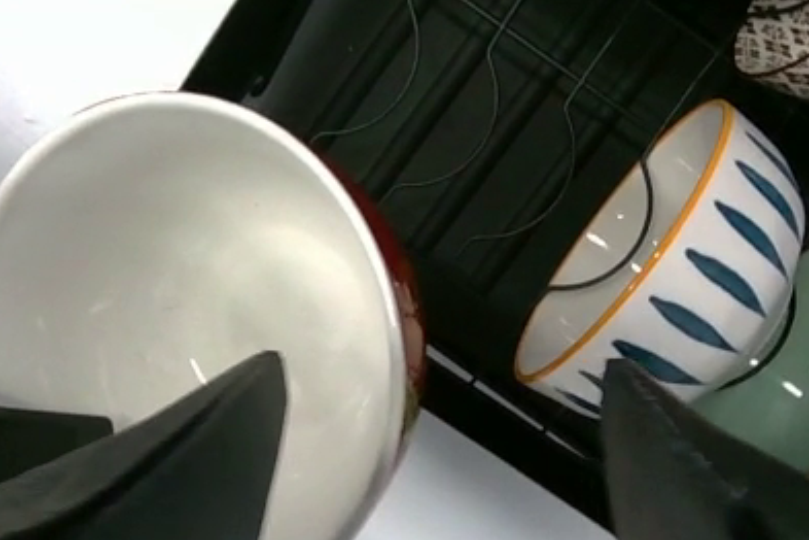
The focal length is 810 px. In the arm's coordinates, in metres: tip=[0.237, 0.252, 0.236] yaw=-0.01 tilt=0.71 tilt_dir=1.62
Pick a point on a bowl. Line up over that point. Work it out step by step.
Bowl: at (686, 281)
Going straight down, the gripper lands at: (481, 239)
Error right in the picture ≈ 0.060 m
Error up in the picture ≈ 0.005 m (measured parallel to the ground, though from here the point appears below the landing spot)
Picture right, in the arm's axes = (cos(yaw), sin(yaw)) = (cos(-0.01), sin(-0.01)) = (1.000, -0.010)
Picture up, in the arm's axes = (-sin(yaw), cos(yaw)) = (0.010, 1.000)
Move = error right × picture right + error up × picture up = 0.060 × (1.000, -0.010) + 0.005 × (0.010, 1.000) = (0.060, 0.004) m
New position = tip + move = (0.237, 0.252) + (0.060, 0.004) = (0.297, 0.256) m
Distance to move = √(0.060² + 0.004²) = 0.060 m
Lined up before moving (within 0.02 m)? 0.060 ≥ 0.02, so no
